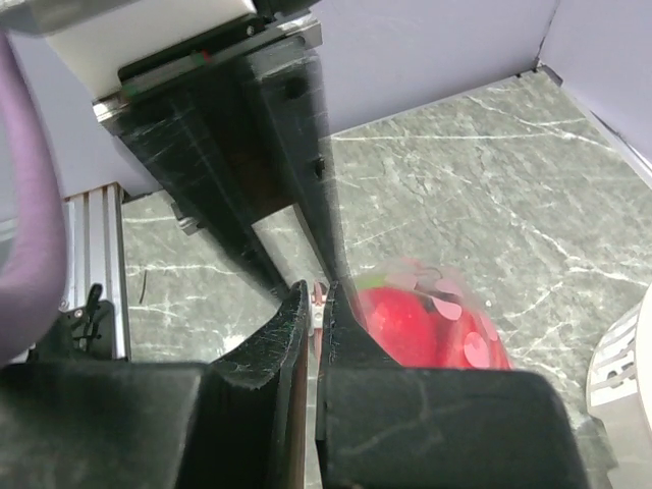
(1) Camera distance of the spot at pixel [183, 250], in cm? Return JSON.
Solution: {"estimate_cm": 55.2}
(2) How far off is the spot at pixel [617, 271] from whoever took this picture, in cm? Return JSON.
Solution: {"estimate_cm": 47.6}
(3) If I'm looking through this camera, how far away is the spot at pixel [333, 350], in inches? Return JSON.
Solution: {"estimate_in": 3.3}
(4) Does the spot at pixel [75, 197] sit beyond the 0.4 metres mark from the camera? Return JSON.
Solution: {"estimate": true}
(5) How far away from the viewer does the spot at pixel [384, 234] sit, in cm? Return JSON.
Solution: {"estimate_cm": 53.2}
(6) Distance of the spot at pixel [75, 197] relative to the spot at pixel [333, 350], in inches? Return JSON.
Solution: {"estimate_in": 26.4}
